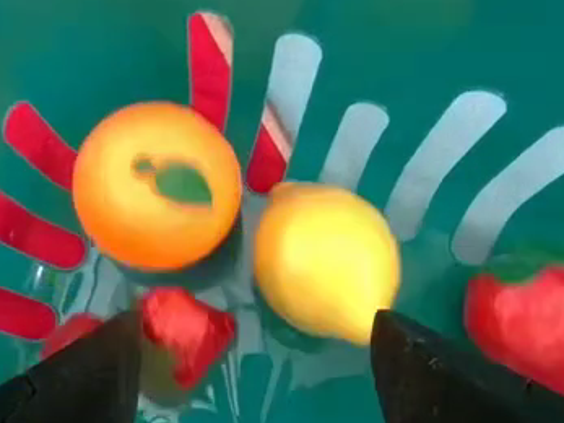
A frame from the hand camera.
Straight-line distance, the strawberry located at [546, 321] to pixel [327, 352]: 6.7 centimeters.
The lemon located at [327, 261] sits 14.2 centimeters from the camera.
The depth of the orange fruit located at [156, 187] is 14.6 centimeters.
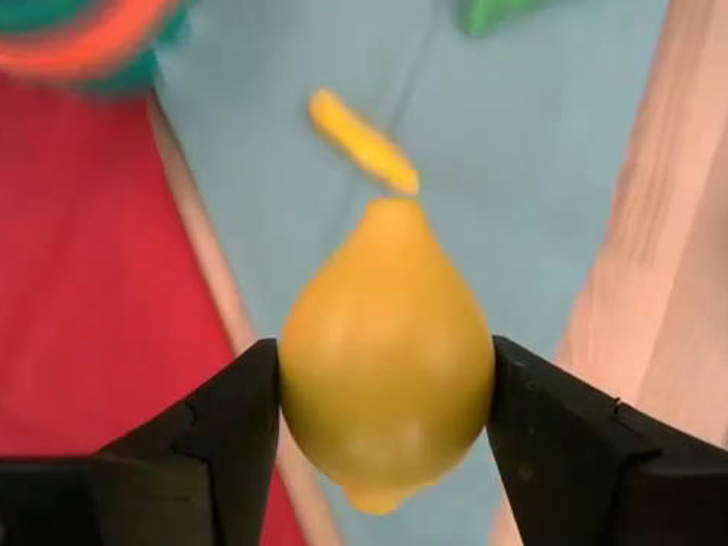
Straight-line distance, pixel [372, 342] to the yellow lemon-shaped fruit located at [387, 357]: 0.4 centimeters.
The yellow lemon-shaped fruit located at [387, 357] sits 8.8 centimeters from the camera.
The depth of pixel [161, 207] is 22.3 centimeters.
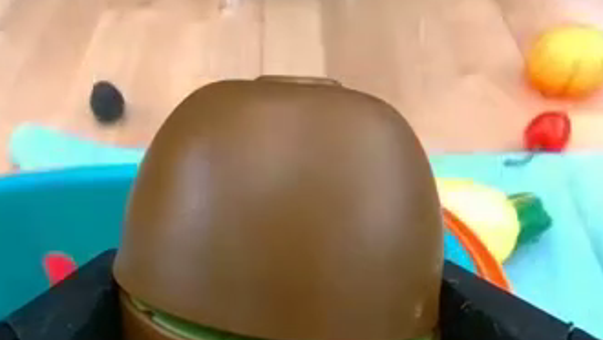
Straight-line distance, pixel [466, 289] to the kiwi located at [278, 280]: 3.1 centimeters.
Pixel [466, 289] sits 9.0 centimeters from the camera.
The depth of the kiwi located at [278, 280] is 7.5 centimeters.
